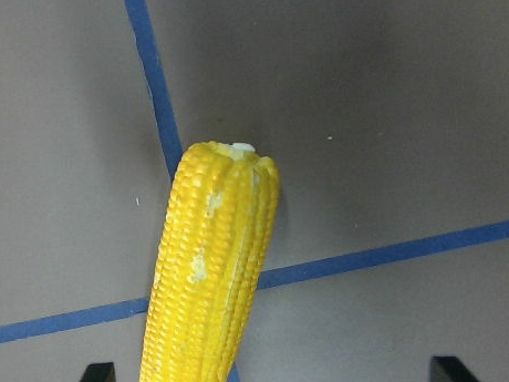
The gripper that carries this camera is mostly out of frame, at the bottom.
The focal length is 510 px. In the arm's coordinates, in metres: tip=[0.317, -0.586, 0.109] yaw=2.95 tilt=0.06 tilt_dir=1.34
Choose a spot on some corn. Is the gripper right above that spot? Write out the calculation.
Corn: at (224, 195)
Going straight down, the gripper lands at: (256, 278)
Gap right in the picture ≈ -0.015 m
Gap up in the picture ≈ 0.042 m
Picture right, in the arm's axes = (cos(yaw), sin(yaw)) = (cos(2.95), sin(2.95)) = (-0.982, 0.190)
Picture up, in the arm's axes = (-sin(yaw), cos(yaw)) = (-0.190, -0.982)
Move = gap right × picture right + gap up × picture up = -0.015 × (-0.982, 0.190) + 0.042 × (-0.190, -0.982) = (0.007, -0.044) m
New position = tip + move = (0.317, -0.586) + (0.007, -0.044) = (0.324, -0.630) m
Length of the move = √(0.007² + (-0.044)²) = 0.045 m
Lined up (within 0.02 m)? 0.045 ≥ 0.02, so no
